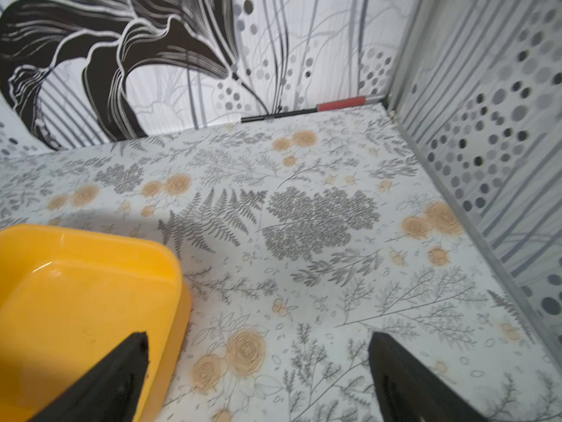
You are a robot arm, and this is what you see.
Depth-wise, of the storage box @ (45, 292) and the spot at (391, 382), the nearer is the spot at (391, 382).
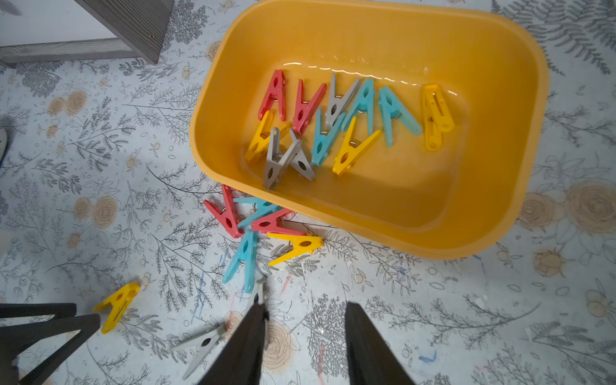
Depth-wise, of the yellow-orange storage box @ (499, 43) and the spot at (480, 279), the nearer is the yellow-orange storage box @ (499, 43).
